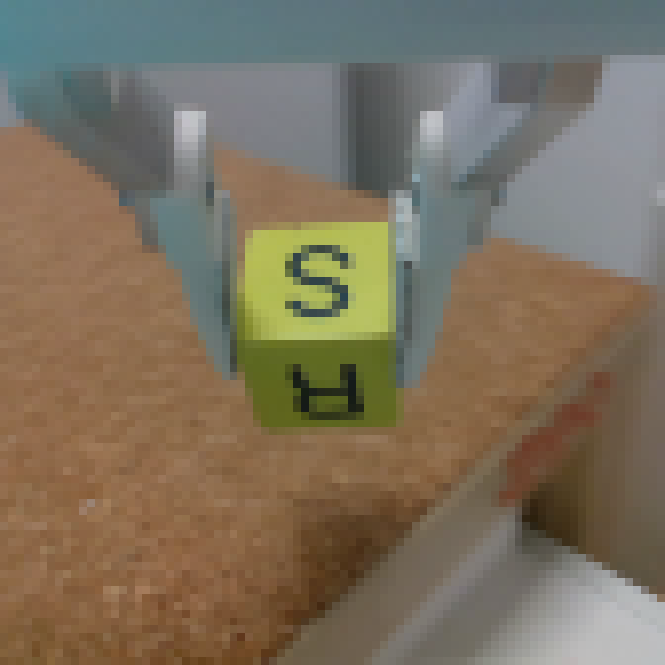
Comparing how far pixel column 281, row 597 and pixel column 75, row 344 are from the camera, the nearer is pixel column 281, row 597.
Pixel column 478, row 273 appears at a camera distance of 37.3 cm.
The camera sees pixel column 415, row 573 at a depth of 26.7 cm.
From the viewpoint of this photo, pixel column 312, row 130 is 106.9 cm away.
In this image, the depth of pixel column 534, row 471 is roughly 31.3 cm.
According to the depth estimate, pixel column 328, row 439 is 28.0 cm from the camera.
